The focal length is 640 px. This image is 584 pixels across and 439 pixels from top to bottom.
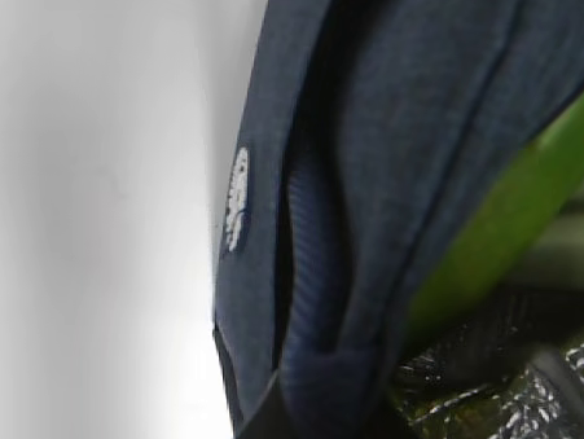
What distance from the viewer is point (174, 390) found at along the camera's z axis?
241 millimetres

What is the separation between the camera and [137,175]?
9.36 inches

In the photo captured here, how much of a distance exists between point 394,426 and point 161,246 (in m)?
0.160

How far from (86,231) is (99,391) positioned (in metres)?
0.061

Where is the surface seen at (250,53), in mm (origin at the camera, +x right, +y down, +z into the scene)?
(-15, -60, 235)

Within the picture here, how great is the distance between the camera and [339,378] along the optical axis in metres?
0.095

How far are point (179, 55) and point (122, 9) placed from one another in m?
0.026

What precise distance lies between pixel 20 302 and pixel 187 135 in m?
0.088

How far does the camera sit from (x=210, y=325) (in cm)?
24.0

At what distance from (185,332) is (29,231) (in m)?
0.069

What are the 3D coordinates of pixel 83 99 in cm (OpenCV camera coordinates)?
(-7.6, -4.4, 23.7)

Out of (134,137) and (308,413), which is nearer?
(308,413)

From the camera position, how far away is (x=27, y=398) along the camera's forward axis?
0.796 ft

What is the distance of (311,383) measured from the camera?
9.6 centimetres

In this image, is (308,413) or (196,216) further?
(196,216)

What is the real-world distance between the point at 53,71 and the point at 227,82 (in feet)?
0.207

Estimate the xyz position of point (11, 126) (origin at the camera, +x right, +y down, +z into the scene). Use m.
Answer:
(-0.102, -0.034, 0.238)

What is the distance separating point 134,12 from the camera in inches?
9.26

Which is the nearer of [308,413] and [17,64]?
[308,413]

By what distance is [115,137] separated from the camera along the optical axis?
0.237 m

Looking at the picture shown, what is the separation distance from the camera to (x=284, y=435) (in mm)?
89
